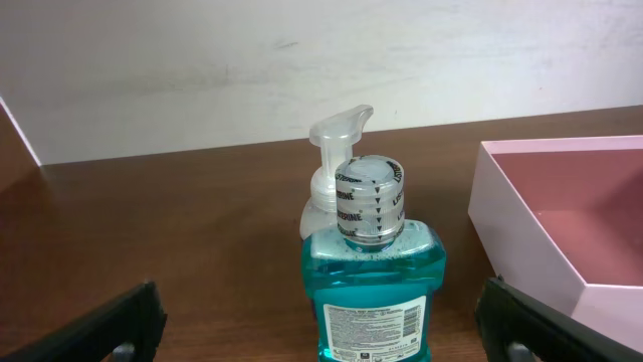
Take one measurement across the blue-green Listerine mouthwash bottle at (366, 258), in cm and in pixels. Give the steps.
Real size: about 7.1 cm
Edges: (301, 258), (444, 258)
Apparent size = 444 - 301 = 143 px
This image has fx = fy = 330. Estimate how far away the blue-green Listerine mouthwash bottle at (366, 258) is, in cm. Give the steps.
Distance from the camera = focal length * real size / apparent size = 330 * 7.1 / 143 = 16.4 cm
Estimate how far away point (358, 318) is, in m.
0.171
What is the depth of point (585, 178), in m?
0.346
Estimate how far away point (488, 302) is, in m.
0.089
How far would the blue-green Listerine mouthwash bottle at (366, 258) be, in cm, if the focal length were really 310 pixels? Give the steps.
Distance from the camera = focal length * real size / apparent size = 310 * 7.1 / 143 = 15.4 cm
